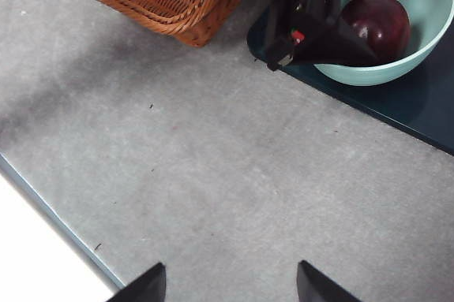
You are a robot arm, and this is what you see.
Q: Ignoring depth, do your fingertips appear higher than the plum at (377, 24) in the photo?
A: no
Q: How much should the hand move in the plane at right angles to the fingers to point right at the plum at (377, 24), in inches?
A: right: 4.4, then up: 3.5
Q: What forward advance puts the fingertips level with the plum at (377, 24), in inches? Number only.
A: 7.6
